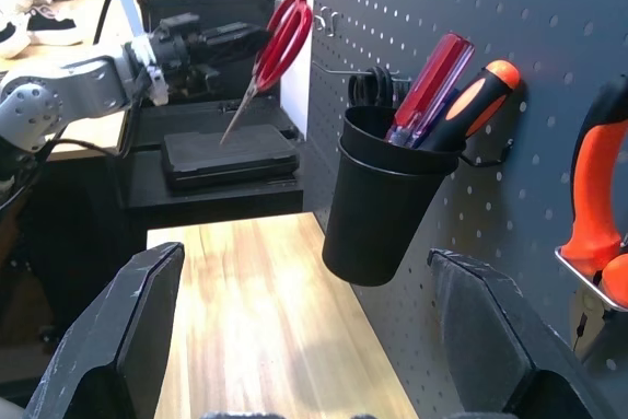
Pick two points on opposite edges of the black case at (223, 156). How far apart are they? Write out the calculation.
Real size ≈ 33.8 cm
Edges: (162, 163), (296, 149)
Size in pixels = √((296 - 162)² + (163 - 149)²) = 135 px
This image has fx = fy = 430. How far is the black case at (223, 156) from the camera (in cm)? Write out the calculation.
Depth = focal length · real size / size in pixels = 430 · 33.8 / 135 = 107.7 cm
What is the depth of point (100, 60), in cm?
35.5
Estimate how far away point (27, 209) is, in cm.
90.9
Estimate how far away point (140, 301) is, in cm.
9.2
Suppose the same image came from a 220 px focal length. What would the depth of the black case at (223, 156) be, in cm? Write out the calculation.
Depth = focal length · real size / size in pixels = 220 · 33.8 / 135 = 55.1 cm
